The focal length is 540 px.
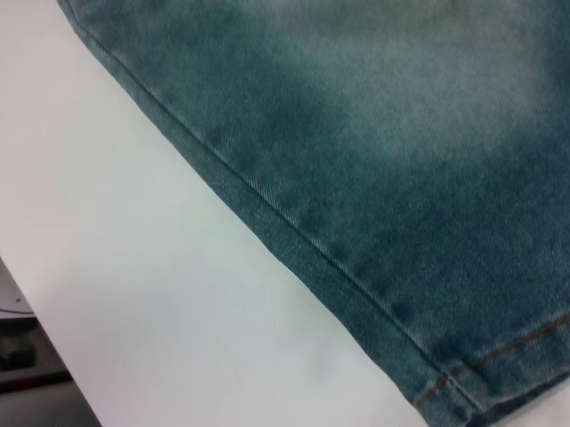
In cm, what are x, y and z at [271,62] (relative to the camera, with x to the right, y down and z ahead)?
(-0.9, -7.1, 25.2)

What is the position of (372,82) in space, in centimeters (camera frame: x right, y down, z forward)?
(3.5, -5.7, 23.2)

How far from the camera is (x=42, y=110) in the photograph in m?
0.32

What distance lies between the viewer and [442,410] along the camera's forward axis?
0.20 metres

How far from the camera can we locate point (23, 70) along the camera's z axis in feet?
1.08

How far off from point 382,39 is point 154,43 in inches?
4.71

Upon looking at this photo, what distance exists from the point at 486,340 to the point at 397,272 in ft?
0.13

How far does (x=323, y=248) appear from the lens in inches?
8.94

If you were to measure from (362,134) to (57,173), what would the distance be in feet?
0.59

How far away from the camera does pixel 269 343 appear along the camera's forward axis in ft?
0.79

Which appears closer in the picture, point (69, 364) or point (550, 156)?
point (550, 156)

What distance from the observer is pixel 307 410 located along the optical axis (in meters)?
0.23

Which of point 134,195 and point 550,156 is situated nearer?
point 550,156

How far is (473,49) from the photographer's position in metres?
0.22

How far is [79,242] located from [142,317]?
59 millimetres

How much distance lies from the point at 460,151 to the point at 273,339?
0.11 metres

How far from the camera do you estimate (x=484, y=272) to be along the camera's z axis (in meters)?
0.20

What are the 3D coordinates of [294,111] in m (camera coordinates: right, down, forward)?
(0.002, -0.047, 0.244)

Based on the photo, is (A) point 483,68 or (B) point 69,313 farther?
(B) point 69,313

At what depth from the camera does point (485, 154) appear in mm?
209

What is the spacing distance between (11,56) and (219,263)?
0.663 ft
